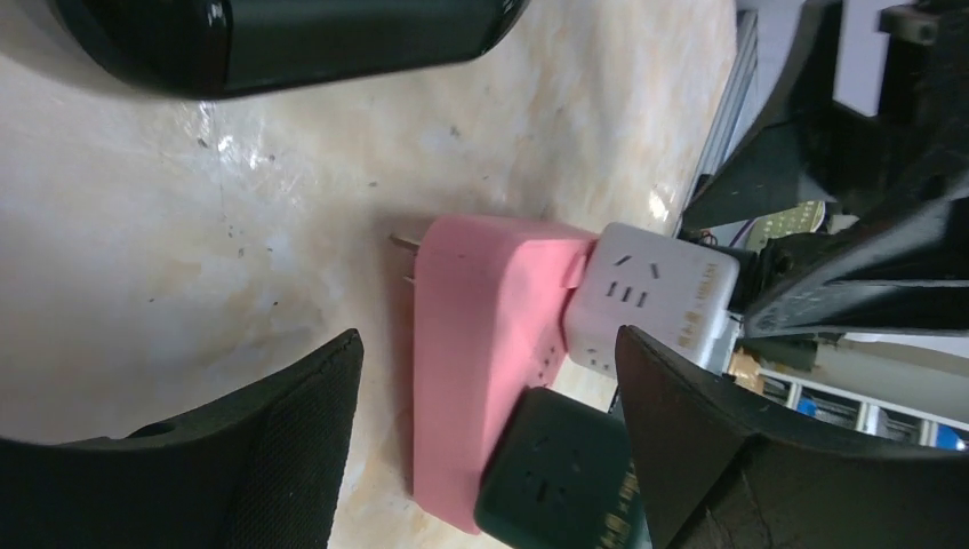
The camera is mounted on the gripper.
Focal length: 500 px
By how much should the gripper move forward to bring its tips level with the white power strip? 5 cm
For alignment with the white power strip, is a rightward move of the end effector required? Yep
